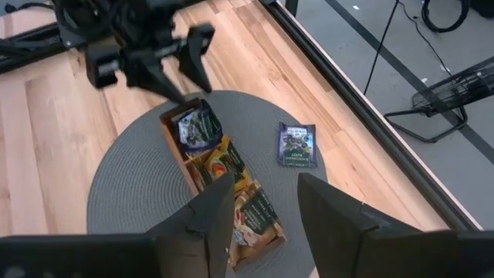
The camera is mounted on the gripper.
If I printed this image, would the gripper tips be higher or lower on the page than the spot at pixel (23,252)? The gripper tips are higher in the image.
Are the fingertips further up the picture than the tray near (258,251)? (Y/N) Y.
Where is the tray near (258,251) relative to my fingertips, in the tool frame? The fingertips will meet the tray near (258,251) after a gripper-frame move of 0.2 inches right, 6.7 inches down and 5.3 inches forward.
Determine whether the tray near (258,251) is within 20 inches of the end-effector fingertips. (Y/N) Y
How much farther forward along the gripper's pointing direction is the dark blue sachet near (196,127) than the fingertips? Around 10.1 inches to go.
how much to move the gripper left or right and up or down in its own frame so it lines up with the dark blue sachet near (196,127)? Move the gripper 3.2 inches left and 2.2 inches down.
